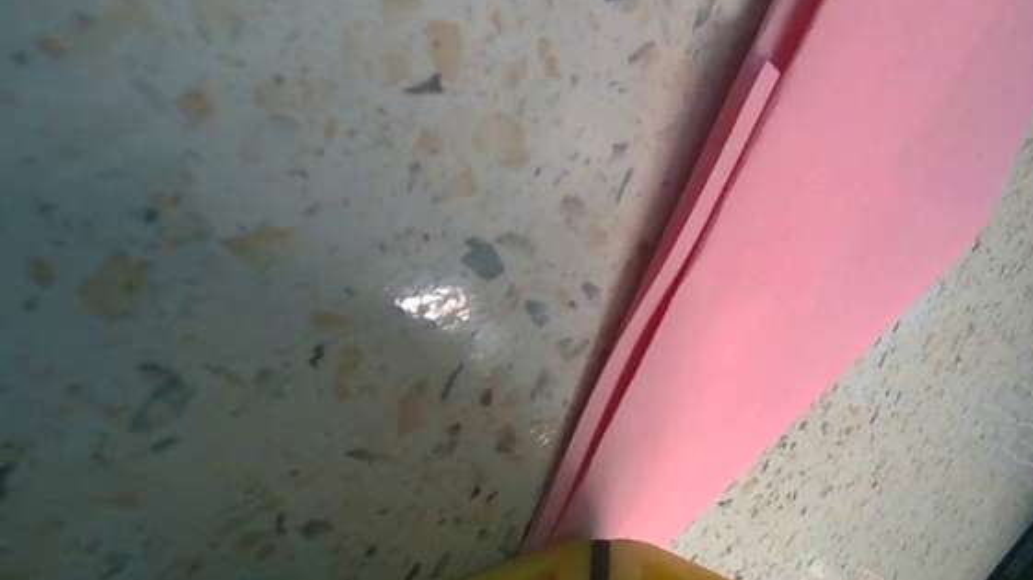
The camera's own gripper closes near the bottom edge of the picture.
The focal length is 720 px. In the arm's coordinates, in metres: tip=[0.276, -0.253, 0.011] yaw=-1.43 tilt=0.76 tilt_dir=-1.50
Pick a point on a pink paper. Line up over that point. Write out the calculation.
Pink paper: pixel (873, 162)
Going straight down, the gripper lands at: (583, 563)
Gap right in the picture ≈ 0.055 m
Gap up in the picture ≈ 0.043 m
Picture right, in the arm's axes = (cos(yaw), sin(yaw)) = (cos(-1.43), sin(-1.43)) = (0.140, -0.990)
Picture up, in the arm's axes = (-sin(yaw), cos(yaw)) = (0.990, 0.140)
Move = gap right × picture right + gap up × picture up = 0.055 × (0.140, -0.990) + 0.043 × (0.990, 0.140) = (0.050, -0.048) m
Goal = tip + move = (0.276, -0.253) + (0.050, -0.048) = (0.326, -0.301) m
Length of the move = √(0.050² + (-0.048)²) = 0.069 m
Lined up before moving (within 0.02 m)? 0.069 ≥ 0.02, so no
